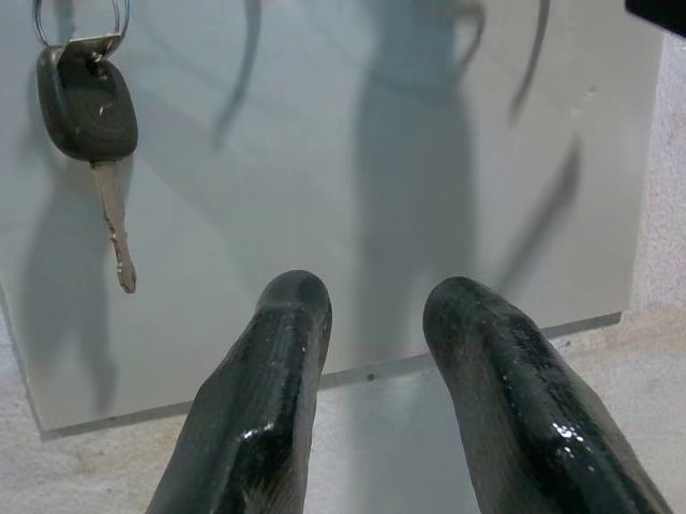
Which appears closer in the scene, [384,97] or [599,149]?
[384,97]

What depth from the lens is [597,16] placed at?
0.194 meters

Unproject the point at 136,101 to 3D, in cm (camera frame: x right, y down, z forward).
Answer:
(-7.4, -5.4, 15.2)

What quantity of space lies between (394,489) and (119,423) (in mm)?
143

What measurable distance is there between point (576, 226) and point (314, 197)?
0.137m

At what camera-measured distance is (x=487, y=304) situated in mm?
81

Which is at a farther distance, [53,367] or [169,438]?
[169,438]

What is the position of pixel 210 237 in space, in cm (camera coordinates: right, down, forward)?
(-5.3, -0.7, 17.0)

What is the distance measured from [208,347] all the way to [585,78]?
8.17 inches

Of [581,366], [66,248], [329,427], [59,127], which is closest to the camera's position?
[59,127]

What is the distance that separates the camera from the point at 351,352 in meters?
0.203

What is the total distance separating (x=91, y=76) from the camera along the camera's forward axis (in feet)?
0.455

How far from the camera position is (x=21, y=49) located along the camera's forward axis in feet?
0.457

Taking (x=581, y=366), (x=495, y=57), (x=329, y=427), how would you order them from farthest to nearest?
(x=581, y=366), (x=329, y=427), (x=495, y=57)

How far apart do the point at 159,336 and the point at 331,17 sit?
0.462ft

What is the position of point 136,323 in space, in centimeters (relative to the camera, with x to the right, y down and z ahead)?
(-8.2, 2.7, 17.1)

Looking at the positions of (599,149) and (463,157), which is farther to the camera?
(599,149)

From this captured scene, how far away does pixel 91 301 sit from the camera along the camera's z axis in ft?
0.538

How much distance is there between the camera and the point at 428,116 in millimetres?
184

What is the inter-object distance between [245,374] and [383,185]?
0.441 ft

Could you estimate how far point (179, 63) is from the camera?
15.3 centimetres

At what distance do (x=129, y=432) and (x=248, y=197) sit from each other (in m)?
0.111

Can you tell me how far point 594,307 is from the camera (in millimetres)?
242
